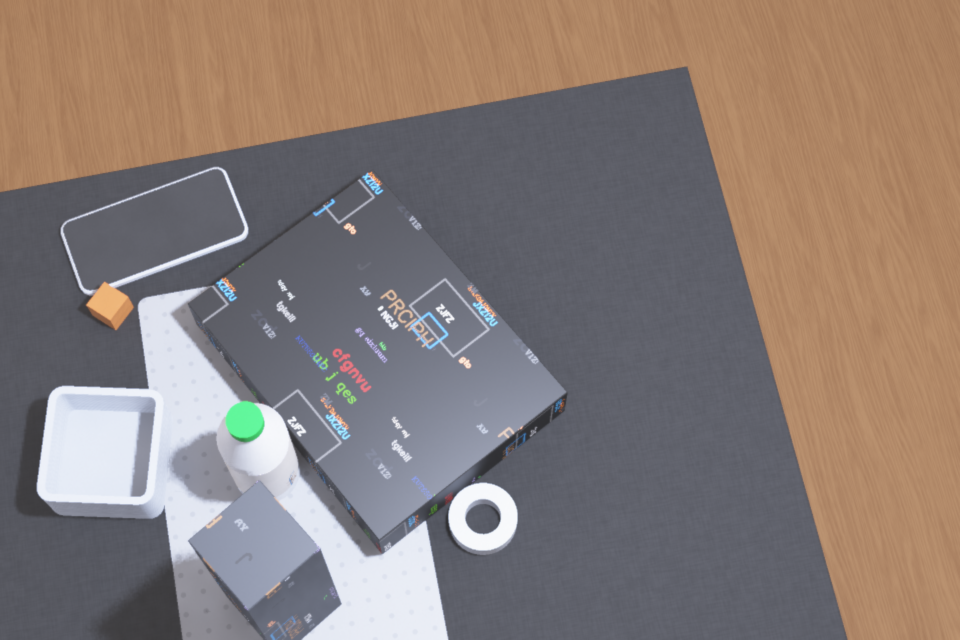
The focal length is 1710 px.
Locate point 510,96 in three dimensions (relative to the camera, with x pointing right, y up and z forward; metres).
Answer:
(0.048, 0.349, 2.662)

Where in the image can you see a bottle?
(258, 449)

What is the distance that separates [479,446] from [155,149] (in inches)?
52.42

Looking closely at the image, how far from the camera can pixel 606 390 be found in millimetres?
1529

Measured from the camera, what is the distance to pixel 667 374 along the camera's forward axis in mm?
1535

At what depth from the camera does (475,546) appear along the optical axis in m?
1.460

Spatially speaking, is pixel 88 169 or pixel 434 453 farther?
pixel 88 169

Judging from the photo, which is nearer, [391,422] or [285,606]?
[285,606]

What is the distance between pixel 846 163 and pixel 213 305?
4.594ft

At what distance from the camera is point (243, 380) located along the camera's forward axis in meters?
1.515

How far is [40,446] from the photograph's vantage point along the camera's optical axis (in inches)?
59.44

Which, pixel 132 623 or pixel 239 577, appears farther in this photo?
pixel 132 623

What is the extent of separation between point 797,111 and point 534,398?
1328mm

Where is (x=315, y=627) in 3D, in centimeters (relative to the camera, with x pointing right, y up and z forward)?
(-14.0, -26.2, 145.2)

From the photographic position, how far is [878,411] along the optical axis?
8.157ft

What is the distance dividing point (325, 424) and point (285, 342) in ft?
0.272

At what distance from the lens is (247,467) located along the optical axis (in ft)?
4.546

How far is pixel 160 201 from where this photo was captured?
158.3 cm
